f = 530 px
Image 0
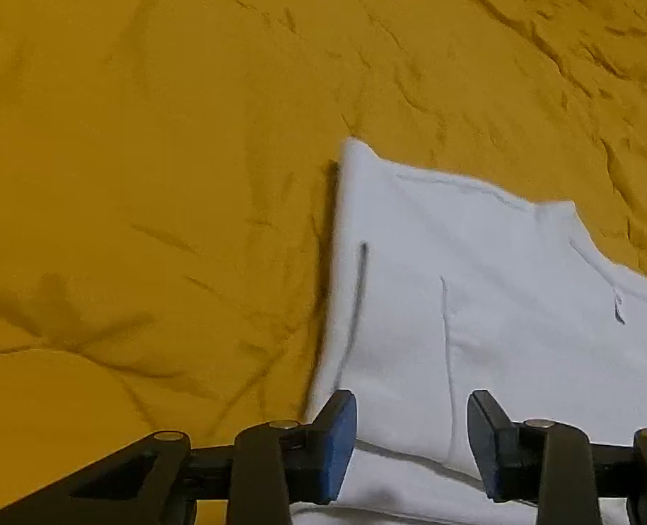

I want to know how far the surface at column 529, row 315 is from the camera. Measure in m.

Looks like 0.307 m.

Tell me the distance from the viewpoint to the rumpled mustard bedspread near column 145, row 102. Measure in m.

The rumpled mustard bedspread near column 145, row 102 sits about 0.287 m away.

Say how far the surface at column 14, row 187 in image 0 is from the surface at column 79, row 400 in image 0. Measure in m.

Around 0.107 m, point to point.

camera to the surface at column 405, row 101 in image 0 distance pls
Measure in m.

Maybe 0.423 m.

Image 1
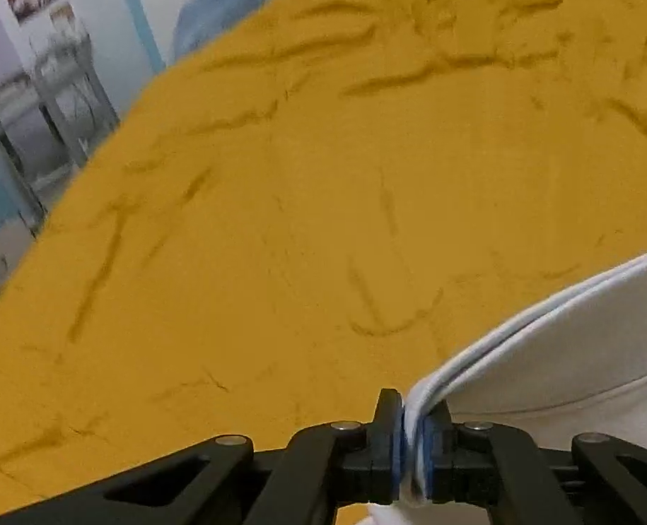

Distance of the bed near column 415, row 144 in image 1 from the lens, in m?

I'd say 0.497 m.

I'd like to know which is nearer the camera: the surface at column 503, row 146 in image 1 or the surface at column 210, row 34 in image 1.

Looks like the surface at column 503, row 146 in image 1.

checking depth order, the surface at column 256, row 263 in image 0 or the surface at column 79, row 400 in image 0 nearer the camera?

The closer one is the surface at column 79, row 400 in image 0.

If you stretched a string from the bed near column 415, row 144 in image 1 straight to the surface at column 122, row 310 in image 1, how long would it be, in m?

Best guess: 0.315 m.

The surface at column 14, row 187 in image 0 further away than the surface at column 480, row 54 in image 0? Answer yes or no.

No

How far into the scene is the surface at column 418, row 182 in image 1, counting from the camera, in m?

0.434 m or so.

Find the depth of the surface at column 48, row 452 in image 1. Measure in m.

Depth: 0.327 m.

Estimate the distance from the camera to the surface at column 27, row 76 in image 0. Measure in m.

Maybe 0.256 m.

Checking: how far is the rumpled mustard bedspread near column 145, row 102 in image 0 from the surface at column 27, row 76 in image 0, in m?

Close to 0.076 m.

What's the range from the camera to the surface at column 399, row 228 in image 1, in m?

The surface at column 399, row 228 in image 1 sits about 0.389 m away.

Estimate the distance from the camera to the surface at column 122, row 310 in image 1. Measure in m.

Its depth is about 0.446 m.

